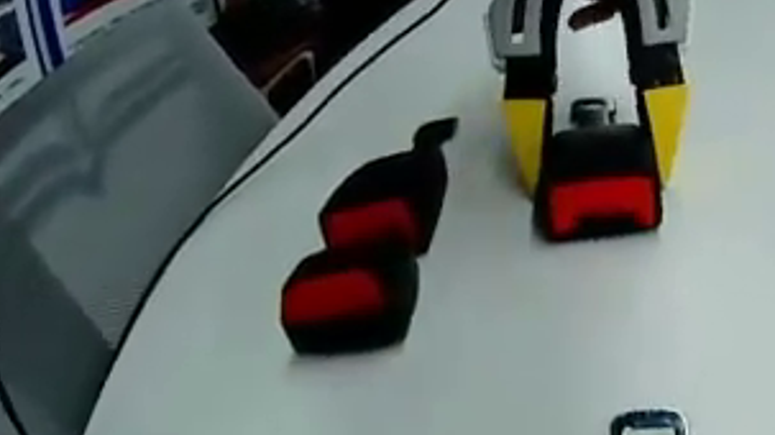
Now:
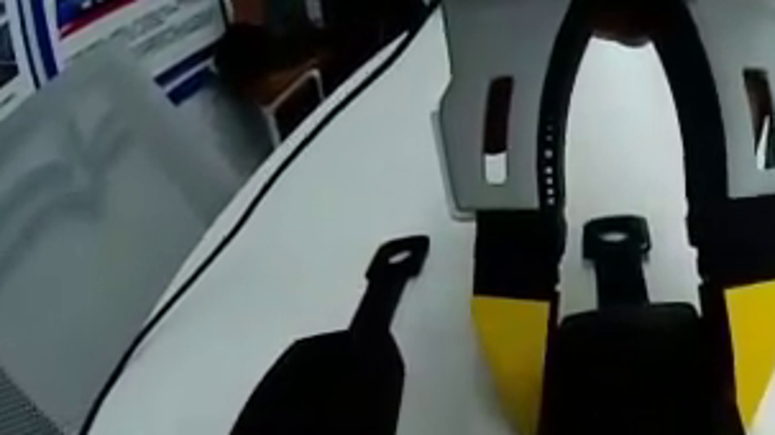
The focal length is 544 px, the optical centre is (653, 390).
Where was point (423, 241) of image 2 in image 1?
[454, 120]
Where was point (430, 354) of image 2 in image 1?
[464, 172]
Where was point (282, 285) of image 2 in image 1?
[342, 158]
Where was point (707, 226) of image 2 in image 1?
[639, 67]
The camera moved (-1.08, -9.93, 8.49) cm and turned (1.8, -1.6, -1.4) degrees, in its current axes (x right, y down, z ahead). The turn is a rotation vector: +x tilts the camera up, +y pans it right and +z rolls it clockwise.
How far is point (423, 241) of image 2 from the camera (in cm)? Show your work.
Match in image 1: (454, 120)
Lens distortion: too large to triangulate
Estimated depth ≈ 22.6 cm
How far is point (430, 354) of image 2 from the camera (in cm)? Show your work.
Match in image 1: (464, 172)
Lens distortion: too large to triangulate
Estimated depth ≈ 18.7 cm
